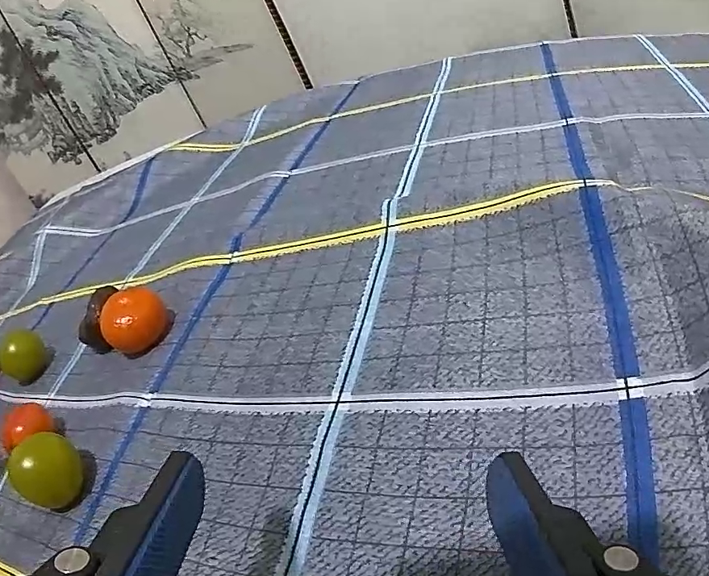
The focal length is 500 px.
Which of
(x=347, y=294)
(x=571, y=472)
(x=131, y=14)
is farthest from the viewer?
(x=131, y=14)

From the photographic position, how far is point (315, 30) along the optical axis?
0.811 metres

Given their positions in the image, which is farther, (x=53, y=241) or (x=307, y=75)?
(x=307, y=75)

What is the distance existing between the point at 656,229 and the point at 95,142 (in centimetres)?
161.7

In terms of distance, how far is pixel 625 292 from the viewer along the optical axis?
0.167 m

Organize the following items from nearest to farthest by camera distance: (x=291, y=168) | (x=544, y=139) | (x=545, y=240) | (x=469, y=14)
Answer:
(x=545, y=240) → (x=544, y=139) → (x=291, y=168) → (x=469, y=14)

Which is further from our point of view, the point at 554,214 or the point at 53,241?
the point at 53,241

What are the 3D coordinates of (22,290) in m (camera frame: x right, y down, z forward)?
(-0.357, -0.004, 0.449)

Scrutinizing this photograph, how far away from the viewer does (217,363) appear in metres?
0.226

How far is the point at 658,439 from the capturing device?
12.1 cm

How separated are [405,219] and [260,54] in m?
0.825

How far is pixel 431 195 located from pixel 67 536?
251 millimetres

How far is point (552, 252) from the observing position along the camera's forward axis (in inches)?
7.91

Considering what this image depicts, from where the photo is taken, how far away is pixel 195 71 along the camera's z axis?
1101 millimetres

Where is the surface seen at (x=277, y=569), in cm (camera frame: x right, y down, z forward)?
(-2.4, 8.7, 13.6)

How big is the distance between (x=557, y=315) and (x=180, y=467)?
14.1 centimetres

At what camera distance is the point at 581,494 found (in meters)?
0.121

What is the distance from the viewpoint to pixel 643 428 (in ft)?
0.414

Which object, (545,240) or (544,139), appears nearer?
(545,240)

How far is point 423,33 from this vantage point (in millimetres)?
764

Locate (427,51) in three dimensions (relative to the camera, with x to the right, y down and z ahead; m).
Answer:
(0.126, -0.412, 0.788)

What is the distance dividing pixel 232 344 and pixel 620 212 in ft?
0.612

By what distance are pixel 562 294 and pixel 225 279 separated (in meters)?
0.188
